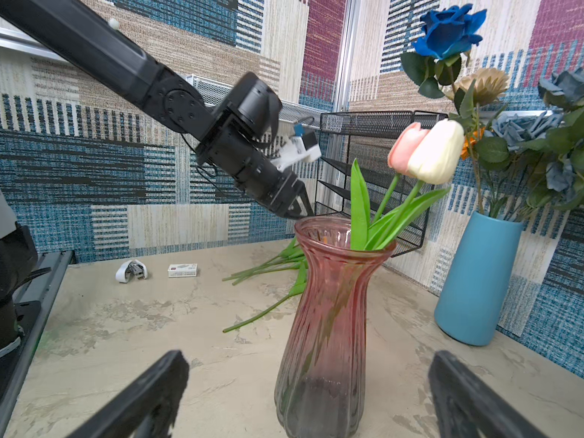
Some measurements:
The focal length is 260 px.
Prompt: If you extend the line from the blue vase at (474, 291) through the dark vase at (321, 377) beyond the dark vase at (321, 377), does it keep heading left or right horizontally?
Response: left

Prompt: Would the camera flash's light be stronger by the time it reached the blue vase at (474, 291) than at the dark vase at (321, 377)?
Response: no

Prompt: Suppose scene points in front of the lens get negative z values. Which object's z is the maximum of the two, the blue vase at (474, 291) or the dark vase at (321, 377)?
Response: the dark vase

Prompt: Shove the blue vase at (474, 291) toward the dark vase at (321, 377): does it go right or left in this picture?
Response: left

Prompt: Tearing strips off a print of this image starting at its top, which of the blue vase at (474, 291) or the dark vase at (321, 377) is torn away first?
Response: the blue vase

